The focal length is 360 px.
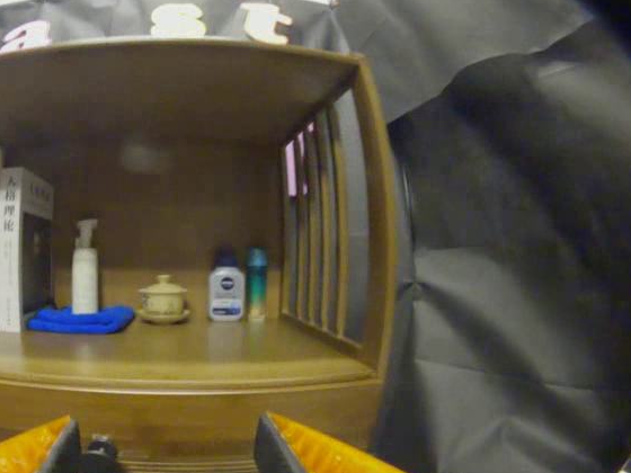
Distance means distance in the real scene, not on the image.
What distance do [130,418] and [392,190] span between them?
0.34 metres

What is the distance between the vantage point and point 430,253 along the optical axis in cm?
96.4

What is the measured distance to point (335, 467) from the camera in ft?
0.32

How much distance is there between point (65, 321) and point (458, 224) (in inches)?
35.45

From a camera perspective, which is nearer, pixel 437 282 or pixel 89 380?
pixel 89 380

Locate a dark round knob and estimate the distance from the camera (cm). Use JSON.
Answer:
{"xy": [98, 456], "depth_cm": 20.1}

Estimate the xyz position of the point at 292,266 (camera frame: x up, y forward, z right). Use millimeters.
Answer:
(-59, 633, -40)

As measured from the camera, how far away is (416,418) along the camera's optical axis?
82.7 cm

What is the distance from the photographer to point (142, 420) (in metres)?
0.25

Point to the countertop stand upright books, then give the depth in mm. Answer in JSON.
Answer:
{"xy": [9, 251], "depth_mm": 358}

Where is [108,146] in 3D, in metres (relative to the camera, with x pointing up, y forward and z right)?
(0.203, 0.571, -0.360)

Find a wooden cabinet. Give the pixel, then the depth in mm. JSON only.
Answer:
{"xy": [132, 399], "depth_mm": 246}

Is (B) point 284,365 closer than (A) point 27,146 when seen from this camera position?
Yes

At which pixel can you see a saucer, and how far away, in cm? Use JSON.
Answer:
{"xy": [163, 299], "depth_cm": 51.7}

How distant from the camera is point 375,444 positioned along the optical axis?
0.91 meters

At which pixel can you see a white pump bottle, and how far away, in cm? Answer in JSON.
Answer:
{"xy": [85, 268], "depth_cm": 49.8}

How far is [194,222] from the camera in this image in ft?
2.04

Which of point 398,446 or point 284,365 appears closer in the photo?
point 284,365

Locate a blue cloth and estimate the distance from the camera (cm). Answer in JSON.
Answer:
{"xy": [80, 320], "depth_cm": 40.3}

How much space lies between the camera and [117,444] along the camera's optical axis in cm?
23.4

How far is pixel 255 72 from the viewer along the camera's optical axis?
0.40 metres

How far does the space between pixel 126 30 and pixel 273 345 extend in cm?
112.8

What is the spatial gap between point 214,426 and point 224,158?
1.750ft
